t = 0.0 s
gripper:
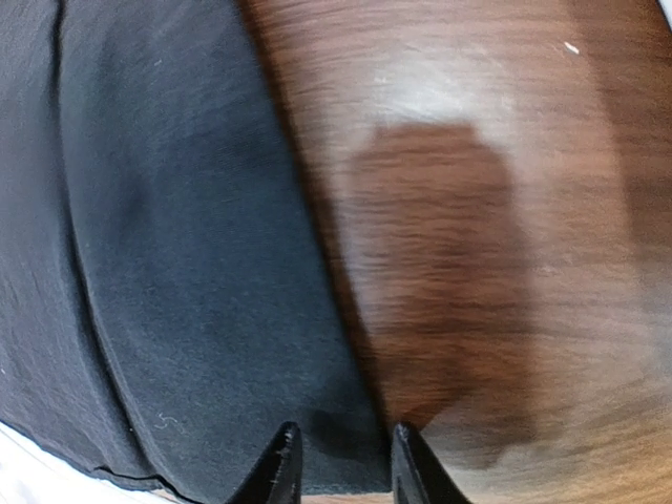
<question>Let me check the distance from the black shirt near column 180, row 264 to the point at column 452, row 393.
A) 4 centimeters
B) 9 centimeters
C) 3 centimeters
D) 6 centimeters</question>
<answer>B) 9 centimeters</answer>
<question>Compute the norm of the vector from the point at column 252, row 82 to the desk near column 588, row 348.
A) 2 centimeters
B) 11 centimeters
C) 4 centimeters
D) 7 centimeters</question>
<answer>B) 11 centimeters</answer>
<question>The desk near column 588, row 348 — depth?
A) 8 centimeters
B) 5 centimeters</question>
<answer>A) 8 centimeters</answer>
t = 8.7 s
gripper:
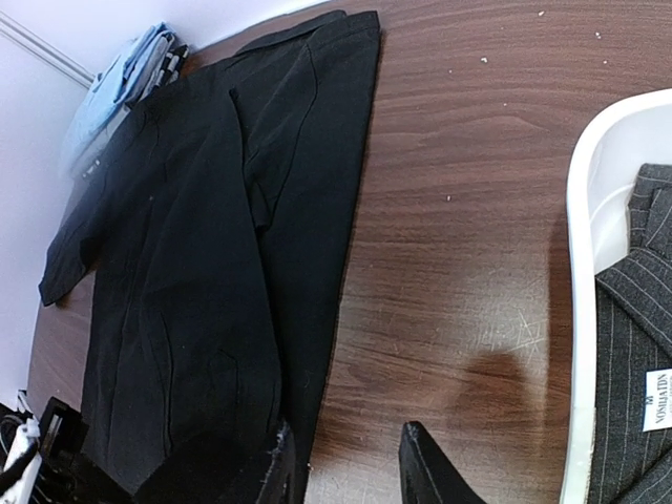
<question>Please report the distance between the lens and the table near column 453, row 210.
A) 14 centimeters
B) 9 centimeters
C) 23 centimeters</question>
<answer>C) 23 centimeters</answer>
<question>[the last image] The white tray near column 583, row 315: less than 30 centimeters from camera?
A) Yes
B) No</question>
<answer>A) Yes</answer>
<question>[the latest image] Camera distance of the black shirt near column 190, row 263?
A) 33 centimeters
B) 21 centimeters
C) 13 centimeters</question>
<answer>A) 33 centimeters</answer>
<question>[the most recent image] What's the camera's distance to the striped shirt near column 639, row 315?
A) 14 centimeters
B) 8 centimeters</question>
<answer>A) 14 centimeters</answer>
